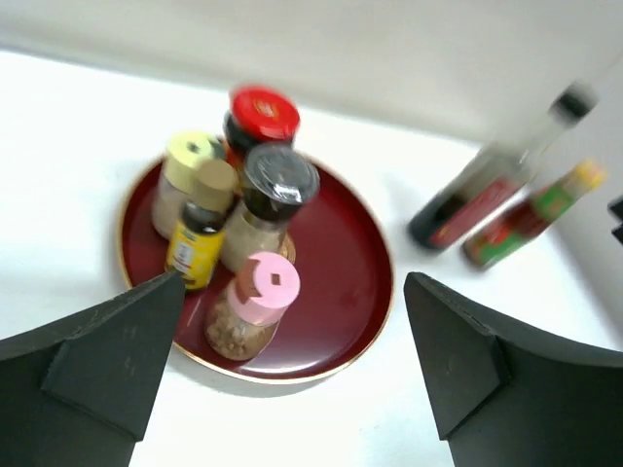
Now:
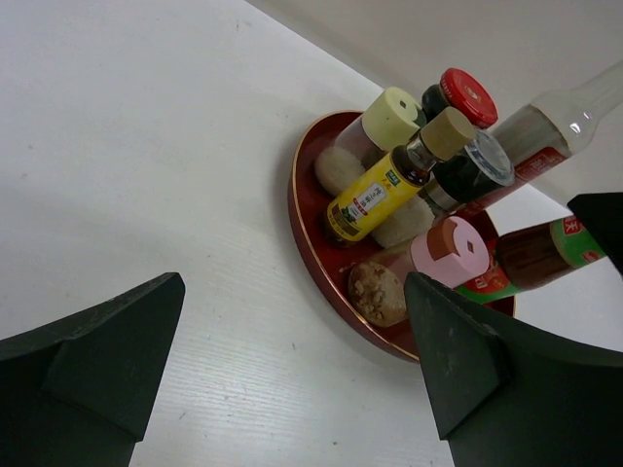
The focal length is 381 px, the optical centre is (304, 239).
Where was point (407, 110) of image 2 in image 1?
[199, 154]
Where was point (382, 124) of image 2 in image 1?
[179, 174]
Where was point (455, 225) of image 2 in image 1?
[256, 262]
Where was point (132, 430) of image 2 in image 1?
on the gripper
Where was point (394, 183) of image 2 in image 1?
[192, 239]
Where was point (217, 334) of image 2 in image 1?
hidden
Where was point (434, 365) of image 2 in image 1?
on the gripper
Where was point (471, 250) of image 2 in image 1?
[277, 282]
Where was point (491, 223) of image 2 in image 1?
[362, 204]
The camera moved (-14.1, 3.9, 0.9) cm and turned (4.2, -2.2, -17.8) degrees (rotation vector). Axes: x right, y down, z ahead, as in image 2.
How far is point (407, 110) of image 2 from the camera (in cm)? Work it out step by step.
Same point in image 1: (199, 154)
Lens distortion: small
With the camera's turn undone = (199, 154) rotated by (-4.2, 2.2, 17.8) degrees = (242, 158)
Shift in x = 242 − 407 = -165 px
Pixels from centre = 242 − 304 = -62 px
Depth = (focal length × move right − pixels from centre × move ahead) / shift = (381 × (-14.1) − (-62) × 0.9) / (-165) = (-5372.1 − (-55.8)) / (-165) = -5316.3 / (-165) = 32.2 cm
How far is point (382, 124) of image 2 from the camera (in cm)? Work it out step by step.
Same point in image 1: (179, 174)
Lens distortion: small
With the camera's turn undone = (179, 174) rotated by (-4.2, 2.2, 17.8) degrees = (217, 171)
Shift in x = 217 − 382 = -165 px
Pixels from centre = 217 − 304 = -87 px
Depth = (focal length × move right − pixels from centre × move ahead) / shift = (381 × (-14.1) − (-87) × 0.9) / (-165) = (-5372.1 − (-78.3)) / (-165) = -5293.8 / (-165) = 32.1 cm
